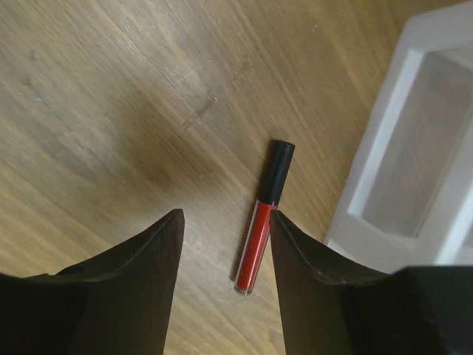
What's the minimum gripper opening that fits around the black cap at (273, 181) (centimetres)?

About 1.2 cm, judging by the image.

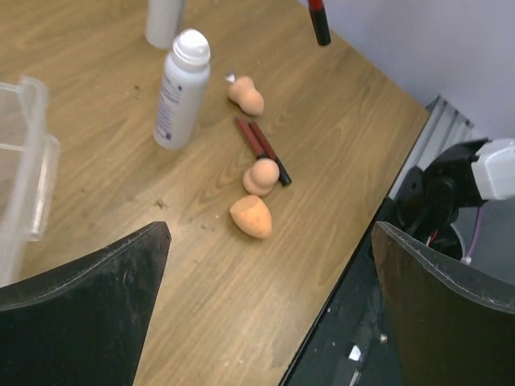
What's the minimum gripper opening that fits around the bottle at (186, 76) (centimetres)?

About 4.2 cm, judging by the image.

